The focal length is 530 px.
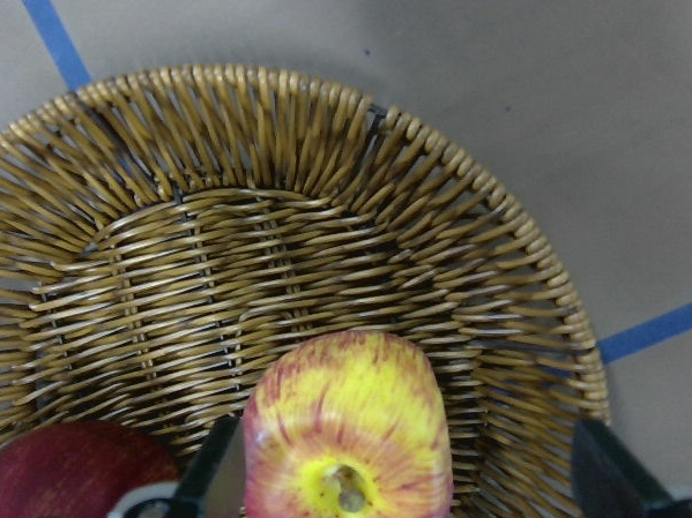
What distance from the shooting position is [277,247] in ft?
0.646

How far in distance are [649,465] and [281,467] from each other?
6.02 inches

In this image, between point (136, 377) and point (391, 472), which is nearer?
point (391, 472)

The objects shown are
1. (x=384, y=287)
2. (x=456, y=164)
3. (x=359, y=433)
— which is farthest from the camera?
(x=384, y=287)

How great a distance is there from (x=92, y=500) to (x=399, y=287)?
117mm

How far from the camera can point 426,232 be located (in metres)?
0.189

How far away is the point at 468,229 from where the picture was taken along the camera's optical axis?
0.183 m

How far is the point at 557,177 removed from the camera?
0.194m

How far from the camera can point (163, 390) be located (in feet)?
0.677

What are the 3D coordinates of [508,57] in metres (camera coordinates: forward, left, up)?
(0.189, -0.058, 0.072)

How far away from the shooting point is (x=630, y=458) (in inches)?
4.83

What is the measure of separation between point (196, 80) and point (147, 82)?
0.016 meters

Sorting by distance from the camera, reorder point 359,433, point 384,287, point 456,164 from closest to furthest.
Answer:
1. point 359,433
2. point 456,164
3. point 384,287

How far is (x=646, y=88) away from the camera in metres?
0.189

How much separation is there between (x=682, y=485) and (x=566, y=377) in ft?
0.258

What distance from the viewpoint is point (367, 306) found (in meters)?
0.198

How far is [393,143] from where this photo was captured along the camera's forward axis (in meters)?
0.176

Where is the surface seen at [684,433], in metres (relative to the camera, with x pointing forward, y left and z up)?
(0.207, -0.133, -0.068)

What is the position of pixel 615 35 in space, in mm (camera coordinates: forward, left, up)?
(187, -95, 79)

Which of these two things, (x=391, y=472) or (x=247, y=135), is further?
(x=247, y=135)

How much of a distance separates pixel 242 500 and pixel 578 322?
0.385 feet

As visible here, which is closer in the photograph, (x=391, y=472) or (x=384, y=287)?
(x=391, y=472)

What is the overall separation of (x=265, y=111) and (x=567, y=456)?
6.11 inches
